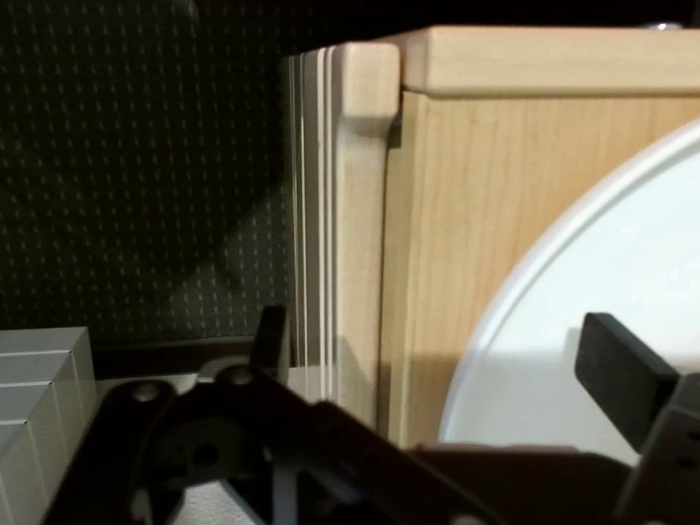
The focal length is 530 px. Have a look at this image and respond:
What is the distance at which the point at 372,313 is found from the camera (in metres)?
0.223

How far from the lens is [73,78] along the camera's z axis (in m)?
0.804

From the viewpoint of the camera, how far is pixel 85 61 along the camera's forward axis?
798 millimetres

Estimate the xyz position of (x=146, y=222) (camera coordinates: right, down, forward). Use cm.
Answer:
(-34.3, -6.8, 89.9)

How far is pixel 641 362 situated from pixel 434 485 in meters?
0.080

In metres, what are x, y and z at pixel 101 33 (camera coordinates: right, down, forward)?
(-0.367, -0.339, 0.788)

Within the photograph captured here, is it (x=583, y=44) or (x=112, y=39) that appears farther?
(x=112, y=39)

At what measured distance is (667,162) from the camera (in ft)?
0.559

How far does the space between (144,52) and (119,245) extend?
1.037ft

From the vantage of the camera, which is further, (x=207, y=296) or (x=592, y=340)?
(x=207, y=296)

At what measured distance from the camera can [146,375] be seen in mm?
908

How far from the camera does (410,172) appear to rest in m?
0.173

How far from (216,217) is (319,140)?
2.250 feet

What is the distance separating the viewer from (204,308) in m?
0.975

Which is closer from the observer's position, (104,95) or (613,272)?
(613,272)

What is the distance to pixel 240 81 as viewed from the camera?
2.749 feet

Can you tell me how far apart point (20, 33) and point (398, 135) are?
82.2 centimetres

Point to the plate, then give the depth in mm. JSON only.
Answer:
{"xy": [647, 249], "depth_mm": 189}
